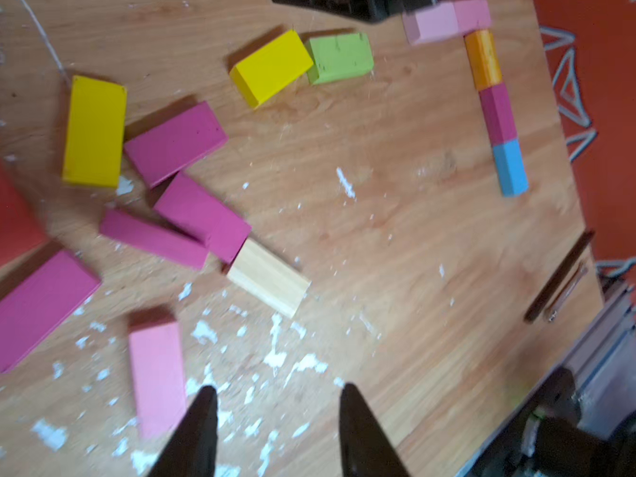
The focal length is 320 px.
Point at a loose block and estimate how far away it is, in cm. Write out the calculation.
Position in the image: (172, 142)
Edges: (135, 167), (217, 118)
Span in the image = sqrt((217 - 135)**2 + (167 - 118)**2) = 96 px
Real span ~ 6.0 cm
Depth = focal length * real span / span in the image = 320 * 6.0 / 96 = 20.0 cm
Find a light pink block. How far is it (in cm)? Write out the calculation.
Position in the image: (158, 379)
Edges: (152, 325), (165, 432)
Span in the image = sqrt((165 - 152)**2 + (432 - 325)**2) = 108 px
Real span ~ 6.1 cm
Depth = focal length * real span / span in the image = 320 * 6.1 / 108 = 18.1 cm
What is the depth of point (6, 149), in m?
0.177
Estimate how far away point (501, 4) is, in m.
0.382
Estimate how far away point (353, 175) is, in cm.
27.6
